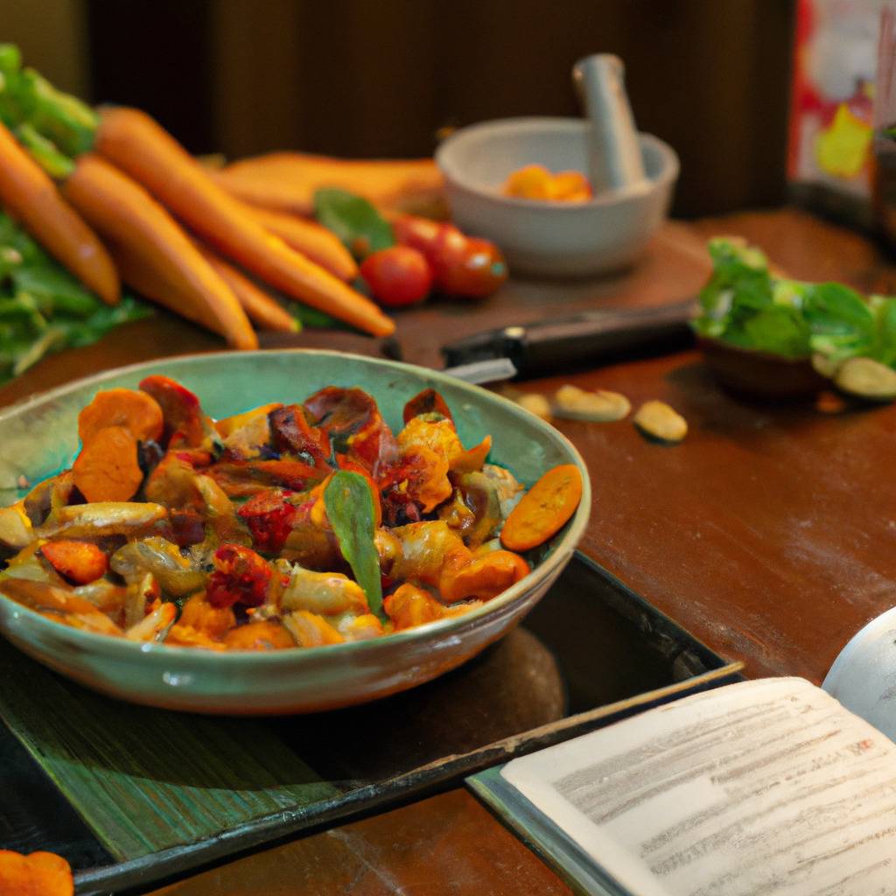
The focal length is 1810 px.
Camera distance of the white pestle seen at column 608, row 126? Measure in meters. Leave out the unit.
1.043
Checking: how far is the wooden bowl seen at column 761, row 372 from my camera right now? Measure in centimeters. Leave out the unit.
86.2
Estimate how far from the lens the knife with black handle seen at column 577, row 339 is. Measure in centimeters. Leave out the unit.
88.9
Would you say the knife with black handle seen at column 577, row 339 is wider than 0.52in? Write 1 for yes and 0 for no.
1
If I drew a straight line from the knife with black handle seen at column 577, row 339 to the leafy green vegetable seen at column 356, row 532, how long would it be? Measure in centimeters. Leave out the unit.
27.2
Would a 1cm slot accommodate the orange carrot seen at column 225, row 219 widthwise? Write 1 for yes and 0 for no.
0
